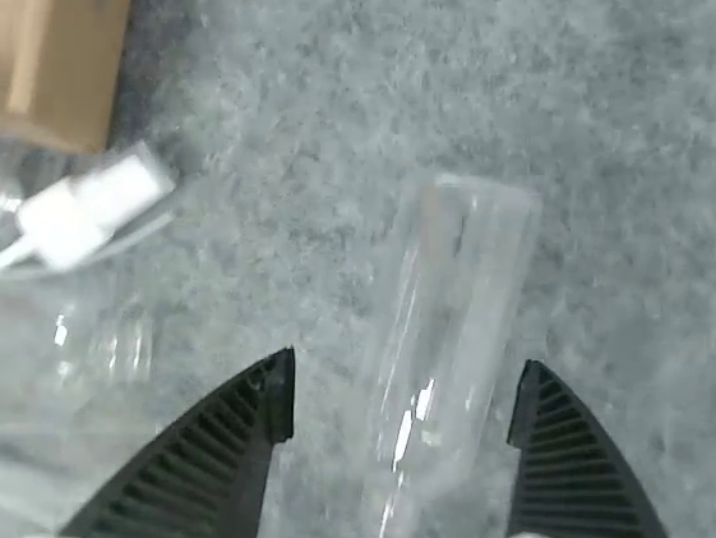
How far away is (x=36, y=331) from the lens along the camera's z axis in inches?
7.30

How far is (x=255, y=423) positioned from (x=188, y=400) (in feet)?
0.30

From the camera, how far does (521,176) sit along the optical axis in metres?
0.20

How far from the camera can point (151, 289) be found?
190 mm

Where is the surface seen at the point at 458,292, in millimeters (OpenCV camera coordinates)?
(35, 8, 199)

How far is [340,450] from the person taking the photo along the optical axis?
0.639 ft

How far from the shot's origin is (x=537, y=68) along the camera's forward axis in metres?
0.20

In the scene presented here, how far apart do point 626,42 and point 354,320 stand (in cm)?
13.6

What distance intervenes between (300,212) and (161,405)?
0.08 metres

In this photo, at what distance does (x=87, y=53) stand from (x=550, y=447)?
147 mm

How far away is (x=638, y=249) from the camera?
20.5 cm

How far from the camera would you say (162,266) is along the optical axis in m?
0.19

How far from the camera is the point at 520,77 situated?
201mm

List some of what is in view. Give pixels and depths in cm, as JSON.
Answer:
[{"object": "box", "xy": [21, 47], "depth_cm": 13.1}]

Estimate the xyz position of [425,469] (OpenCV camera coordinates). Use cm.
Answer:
(2.3, 6.9, 19.8)
